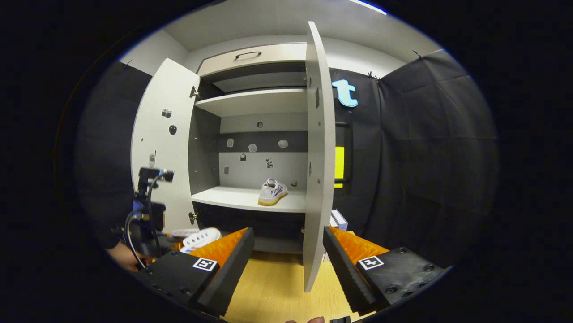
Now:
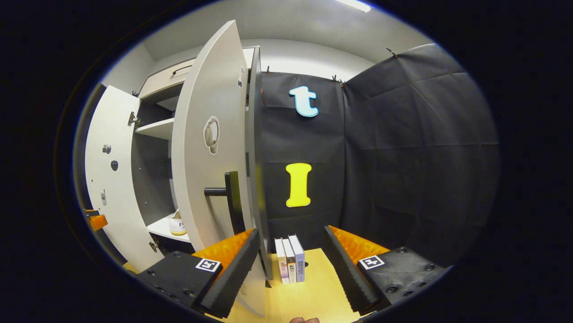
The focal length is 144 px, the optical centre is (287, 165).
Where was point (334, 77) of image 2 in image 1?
[369, 73]
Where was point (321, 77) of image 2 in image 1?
[358, 73]
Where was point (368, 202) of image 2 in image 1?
[400, 188]
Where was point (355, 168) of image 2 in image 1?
[389, 156]
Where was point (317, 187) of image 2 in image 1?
[356, 171]
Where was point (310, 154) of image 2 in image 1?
[351, 140]
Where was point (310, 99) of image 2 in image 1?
[350, 92]
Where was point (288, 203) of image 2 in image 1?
hidden
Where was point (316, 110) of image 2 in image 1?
[356, 101]
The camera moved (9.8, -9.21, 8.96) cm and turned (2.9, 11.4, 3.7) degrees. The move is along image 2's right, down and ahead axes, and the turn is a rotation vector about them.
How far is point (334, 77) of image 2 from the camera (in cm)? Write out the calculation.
In image 1: (369, 73)
Lens distortion: too large to triangulate
Estimated depth ≈ 100.8 cm
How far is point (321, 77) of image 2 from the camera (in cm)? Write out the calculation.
In image 1: (358, 73)
Lens distortion: too large to triangulate
Estimated depth ≈ 100.0 cm
